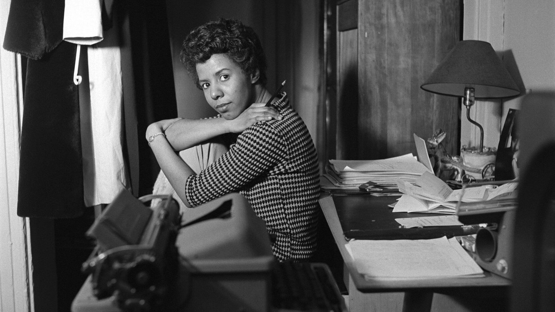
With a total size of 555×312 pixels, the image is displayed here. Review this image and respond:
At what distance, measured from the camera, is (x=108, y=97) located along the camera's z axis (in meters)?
1.97

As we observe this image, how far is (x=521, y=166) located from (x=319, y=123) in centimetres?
337

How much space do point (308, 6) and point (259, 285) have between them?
338 centimetres

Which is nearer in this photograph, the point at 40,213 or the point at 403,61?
the point at 40,213

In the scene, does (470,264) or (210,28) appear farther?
(210,28)

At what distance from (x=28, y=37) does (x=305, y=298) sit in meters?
1.43

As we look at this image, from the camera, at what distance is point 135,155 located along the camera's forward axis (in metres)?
2.08

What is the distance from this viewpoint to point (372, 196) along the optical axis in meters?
1.93

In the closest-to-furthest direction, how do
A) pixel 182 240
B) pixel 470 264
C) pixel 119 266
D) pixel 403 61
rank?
pixel 119 266 → pixel 182 240 → pixel 470 264 → pixel 403 61

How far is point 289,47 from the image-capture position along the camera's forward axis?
156 inches

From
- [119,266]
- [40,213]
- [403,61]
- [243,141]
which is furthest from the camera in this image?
[403,61]

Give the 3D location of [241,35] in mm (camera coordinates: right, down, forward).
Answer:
(-124, -415, 1729)

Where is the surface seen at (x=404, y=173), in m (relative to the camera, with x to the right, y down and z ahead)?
(0.53, 0.07, 2.10)

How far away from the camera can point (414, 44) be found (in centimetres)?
247

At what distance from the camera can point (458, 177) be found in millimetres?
2121

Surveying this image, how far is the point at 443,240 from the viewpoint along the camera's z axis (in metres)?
1.29

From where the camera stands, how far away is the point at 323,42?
11.9 feet

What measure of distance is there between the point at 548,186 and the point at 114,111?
5.58 feet

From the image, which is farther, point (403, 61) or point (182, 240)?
point (403, 61)

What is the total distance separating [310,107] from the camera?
404 cm

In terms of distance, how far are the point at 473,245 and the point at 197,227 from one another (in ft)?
2.24

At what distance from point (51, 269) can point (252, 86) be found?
1.26 m

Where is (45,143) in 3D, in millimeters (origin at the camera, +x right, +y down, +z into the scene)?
(-861, -48, 1868)
